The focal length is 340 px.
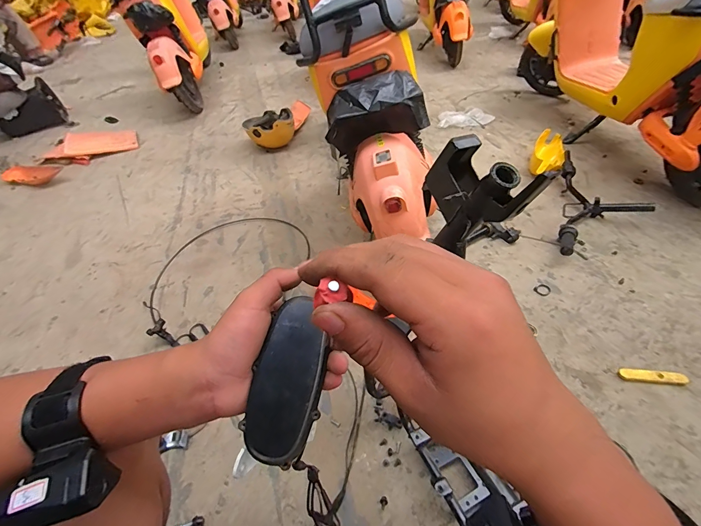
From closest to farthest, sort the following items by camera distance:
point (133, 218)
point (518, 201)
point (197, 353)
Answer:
point (197, 353)
point (518, 201)
point (133, 218)

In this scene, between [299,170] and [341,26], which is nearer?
[341,26]

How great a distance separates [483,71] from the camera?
240.5 cm

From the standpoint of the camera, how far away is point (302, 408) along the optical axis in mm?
260

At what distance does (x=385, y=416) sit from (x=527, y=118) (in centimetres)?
182.4

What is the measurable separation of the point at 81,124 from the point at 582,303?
8.911 feet

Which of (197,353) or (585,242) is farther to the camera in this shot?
(585,242)

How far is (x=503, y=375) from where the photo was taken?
5.06 inches

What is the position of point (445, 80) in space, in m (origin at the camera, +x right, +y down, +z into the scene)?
(0.674, -1.293, 2.397)

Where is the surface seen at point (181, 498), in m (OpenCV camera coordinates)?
(-0.335, 0.468, 0.673)

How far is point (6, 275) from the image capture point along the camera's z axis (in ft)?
3.708

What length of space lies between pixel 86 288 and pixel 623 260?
5.665 feet

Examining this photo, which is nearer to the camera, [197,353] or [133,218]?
[197,353]

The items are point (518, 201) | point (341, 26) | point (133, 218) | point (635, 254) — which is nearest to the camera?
point (518, 201)

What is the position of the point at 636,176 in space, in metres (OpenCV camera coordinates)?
(1.191, -0.360, 1.407)

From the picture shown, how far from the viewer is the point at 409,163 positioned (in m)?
0.837

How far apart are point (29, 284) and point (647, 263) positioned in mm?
1999

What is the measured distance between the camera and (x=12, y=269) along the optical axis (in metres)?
1.151

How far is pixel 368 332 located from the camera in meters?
0.147

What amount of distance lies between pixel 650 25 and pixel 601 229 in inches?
27.60

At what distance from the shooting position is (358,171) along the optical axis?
34.89 inches

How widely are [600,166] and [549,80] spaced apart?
3.056ft

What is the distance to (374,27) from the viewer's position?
2.551ft
